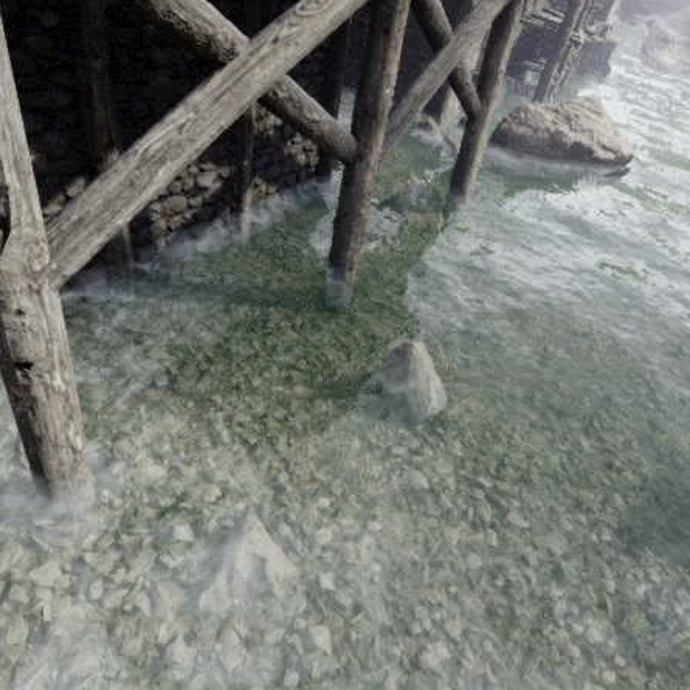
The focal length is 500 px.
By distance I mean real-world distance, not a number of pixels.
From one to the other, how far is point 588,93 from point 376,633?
88.7 feet

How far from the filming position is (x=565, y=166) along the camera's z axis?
1391cm

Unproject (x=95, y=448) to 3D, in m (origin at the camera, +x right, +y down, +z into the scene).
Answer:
(-2.56, 1.07, 4.88)

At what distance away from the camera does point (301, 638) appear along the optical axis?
3.98m

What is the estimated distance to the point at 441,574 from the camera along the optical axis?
475cm

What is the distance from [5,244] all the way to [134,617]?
9.75 feet

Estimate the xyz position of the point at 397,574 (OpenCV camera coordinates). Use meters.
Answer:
(0.50, 2.22, 4.64)

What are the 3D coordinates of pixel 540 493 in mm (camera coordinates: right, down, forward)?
(2292, 1776, 5847)

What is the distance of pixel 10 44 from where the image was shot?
4.50m

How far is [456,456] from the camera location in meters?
6.02

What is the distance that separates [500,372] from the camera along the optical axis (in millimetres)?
7511

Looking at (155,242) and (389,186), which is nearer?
(155,242)

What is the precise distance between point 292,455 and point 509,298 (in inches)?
220

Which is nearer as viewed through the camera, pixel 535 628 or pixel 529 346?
pixel 535 628

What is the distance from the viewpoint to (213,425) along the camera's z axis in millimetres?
5488

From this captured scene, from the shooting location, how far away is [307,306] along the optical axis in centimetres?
765

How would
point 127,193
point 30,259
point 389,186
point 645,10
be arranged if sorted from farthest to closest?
point 645,10, point 389,186, point 127,193, point 30,259

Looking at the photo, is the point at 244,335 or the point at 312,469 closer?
the point at 312,469

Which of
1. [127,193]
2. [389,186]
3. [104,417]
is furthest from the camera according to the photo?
[389,186]

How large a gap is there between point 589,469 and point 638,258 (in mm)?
7497

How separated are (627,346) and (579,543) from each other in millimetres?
4575

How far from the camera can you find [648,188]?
16133 mm

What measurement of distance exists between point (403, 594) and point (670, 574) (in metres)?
3.08
